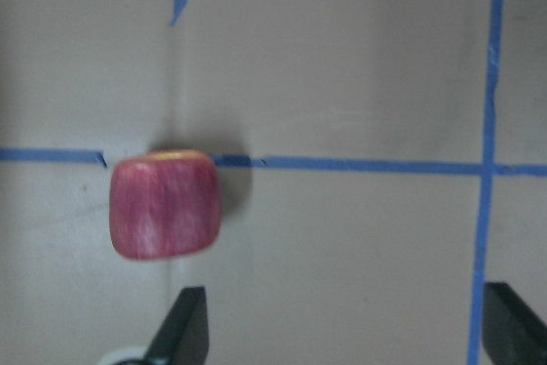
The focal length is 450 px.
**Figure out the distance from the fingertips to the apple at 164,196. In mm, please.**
172 millimeters in a straight line.

